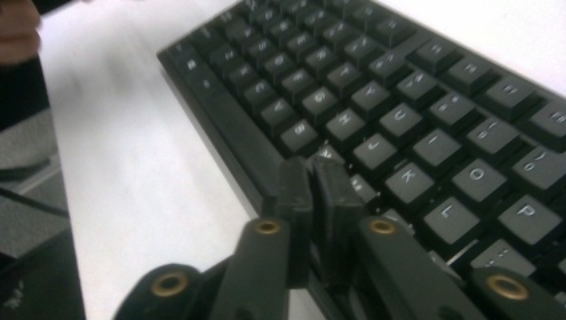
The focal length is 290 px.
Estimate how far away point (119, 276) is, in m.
0.14
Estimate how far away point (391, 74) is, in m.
0.14
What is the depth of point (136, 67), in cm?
22.4
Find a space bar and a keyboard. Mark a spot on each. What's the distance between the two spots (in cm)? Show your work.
Space bar: at (256, 154), depth: about 13.6 cm
Keyboard: at (311, 79), depth: about 15.0 cm
Difference in the image plane: about 4.7 cm
Depth difference = 15.0 - 13.6 = 1.4 cm
Straight-line distance = sqrt(difference in the image plane^2 + depth difference^2) = sqrt(4.7^2 + 1.4^2) = 4.9 cm
